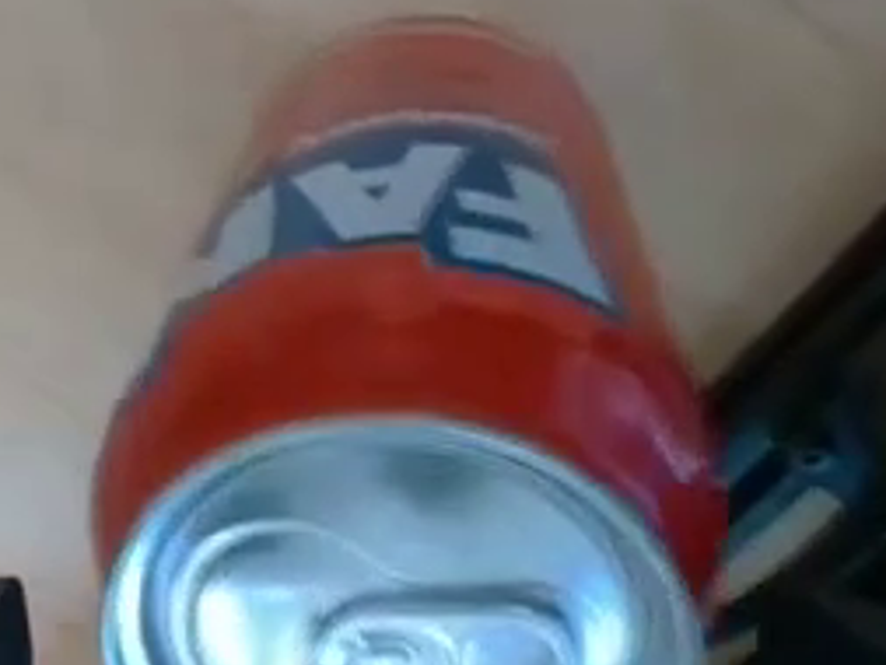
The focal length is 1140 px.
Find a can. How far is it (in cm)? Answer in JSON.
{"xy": [414, 516], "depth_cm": 9.6}
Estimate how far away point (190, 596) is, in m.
0.10
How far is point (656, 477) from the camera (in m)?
0.10
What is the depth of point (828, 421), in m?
0.20
